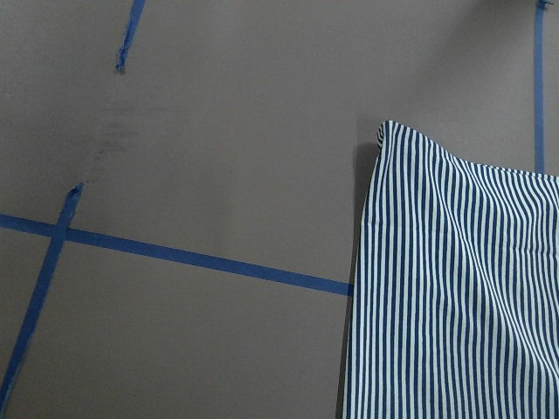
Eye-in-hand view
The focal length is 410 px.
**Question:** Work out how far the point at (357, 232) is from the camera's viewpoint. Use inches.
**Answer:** 13.6

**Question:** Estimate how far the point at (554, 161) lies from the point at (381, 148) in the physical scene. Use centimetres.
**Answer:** 17.5

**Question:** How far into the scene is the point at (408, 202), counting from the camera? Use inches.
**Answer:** 13.8

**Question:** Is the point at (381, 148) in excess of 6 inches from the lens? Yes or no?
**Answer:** yes

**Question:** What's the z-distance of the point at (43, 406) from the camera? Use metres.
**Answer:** 0.282

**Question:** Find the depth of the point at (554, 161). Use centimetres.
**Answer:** 38.7

